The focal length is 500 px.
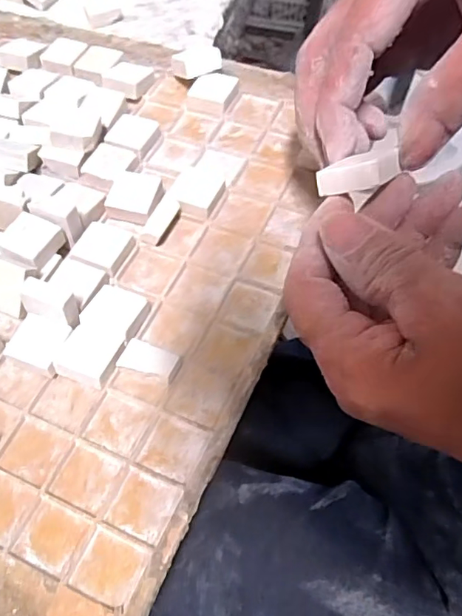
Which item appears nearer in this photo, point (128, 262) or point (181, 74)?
point (128, 262)

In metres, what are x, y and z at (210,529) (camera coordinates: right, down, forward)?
(-0.010, 0.112, 0.236)

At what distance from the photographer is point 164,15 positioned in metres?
0.42

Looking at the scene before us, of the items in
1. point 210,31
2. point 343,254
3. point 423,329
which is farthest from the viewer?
point 210,31

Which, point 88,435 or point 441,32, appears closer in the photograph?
point 88,435

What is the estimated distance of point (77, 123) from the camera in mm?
318

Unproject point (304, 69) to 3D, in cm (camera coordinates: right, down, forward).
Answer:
(3.0, -10.2, 25.0)

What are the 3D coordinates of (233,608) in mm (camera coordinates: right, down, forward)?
(2, 143, 216)

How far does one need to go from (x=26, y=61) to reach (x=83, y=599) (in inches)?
13.46

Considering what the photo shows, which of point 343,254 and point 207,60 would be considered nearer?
point 343,254

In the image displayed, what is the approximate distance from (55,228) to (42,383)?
8.2cm

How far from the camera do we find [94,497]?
0.642ft

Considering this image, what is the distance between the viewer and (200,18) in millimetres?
420

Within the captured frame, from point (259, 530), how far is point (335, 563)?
0.04 metres

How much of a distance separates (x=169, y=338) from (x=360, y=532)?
131 mm

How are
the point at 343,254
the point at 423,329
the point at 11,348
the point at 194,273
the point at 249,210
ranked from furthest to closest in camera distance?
the point at 249,210 → the point at 194,273 → the point at 11,348 → the point at 343,254 → the point at 423,329

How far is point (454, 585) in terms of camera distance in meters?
0.21

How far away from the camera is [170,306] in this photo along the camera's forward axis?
0.25 meters

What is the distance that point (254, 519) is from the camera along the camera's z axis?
9.26 inches

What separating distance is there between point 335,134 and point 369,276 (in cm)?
7.3

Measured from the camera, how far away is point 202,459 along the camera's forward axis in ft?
0.68

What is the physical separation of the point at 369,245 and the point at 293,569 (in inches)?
5.72

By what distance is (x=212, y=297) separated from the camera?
26.0 centimetres
